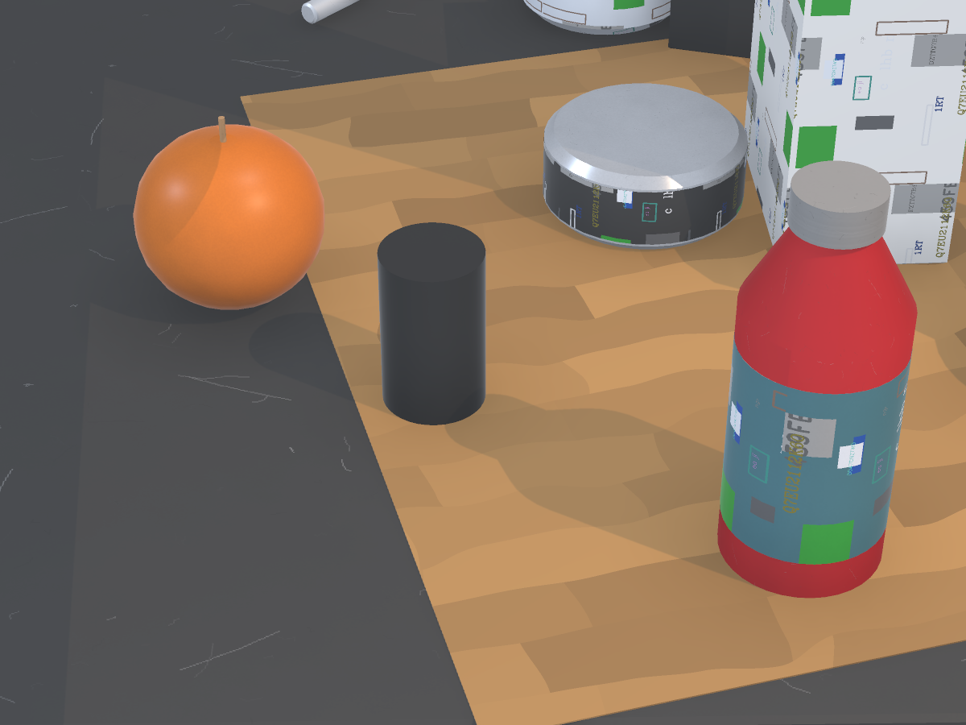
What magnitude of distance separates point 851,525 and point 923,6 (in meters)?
0.22

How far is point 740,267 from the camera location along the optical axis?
2.817ft

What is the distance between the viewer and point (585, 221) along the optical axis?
34.11 inches

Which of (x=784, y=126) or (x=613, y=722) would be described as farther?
(x=784, y=126)

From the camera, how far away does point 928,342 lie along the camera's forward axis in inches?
32.13

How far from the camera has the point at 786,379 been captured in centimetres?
65.1

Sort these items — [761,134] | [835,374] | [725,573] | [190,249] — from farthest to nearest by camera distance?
[761,134]
[190,249]
[725,573]
[835,374]

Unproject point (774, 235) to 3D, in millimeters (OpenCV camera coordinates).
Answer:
(119, -52, 864)

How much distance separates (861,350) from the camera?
0.64 meters

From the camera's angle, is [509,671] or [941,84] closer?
[509,671]

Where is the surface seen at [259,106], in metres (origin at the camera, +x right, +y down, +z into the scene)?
(-0.102, -0.117, 0.965)

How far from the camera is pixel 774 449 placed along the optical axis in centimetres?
66.9

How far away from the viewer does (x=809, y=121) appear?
2.680 feet

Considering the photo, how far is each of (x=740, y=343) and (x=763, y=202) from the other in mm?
234

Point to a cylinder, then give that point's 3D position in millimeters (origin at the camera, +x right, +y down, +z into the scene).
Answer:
(432, 322), at (-18, -14, 748)

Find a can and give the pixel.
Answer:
(644, 166)

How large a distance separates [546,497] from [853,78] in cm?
20.7

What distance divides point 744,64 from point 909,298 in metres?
0.36

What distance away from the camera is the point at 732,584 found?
705 millimetres
